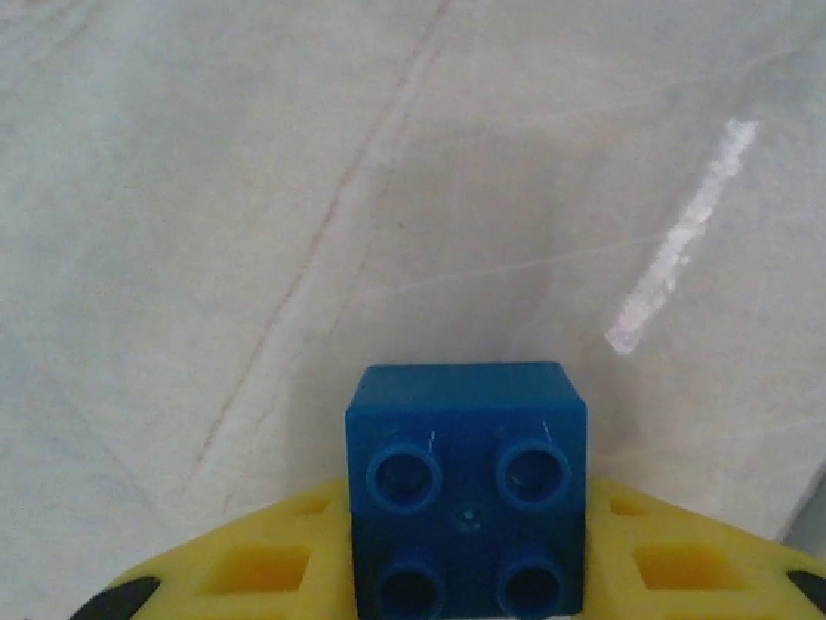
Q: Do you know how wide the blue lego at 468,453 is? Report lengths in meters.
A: Around 0.031 m.
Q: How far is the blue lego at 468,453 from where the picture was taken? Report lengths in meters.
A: Around 0.077 m.
